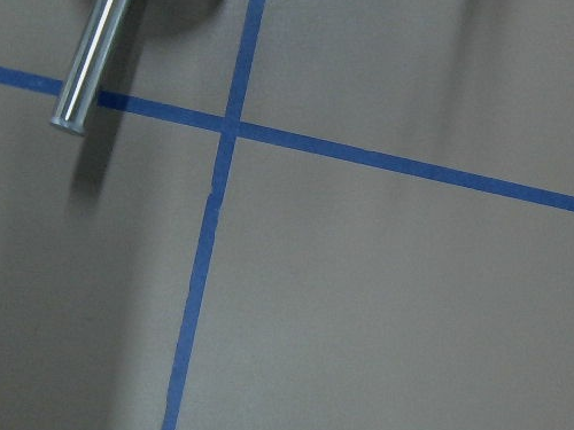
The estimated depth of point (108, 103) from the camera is 33 centimeters.
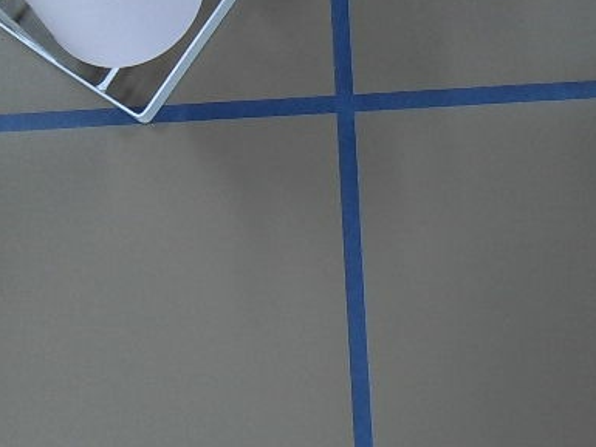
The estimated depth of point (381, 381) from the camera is 39 centimeters.
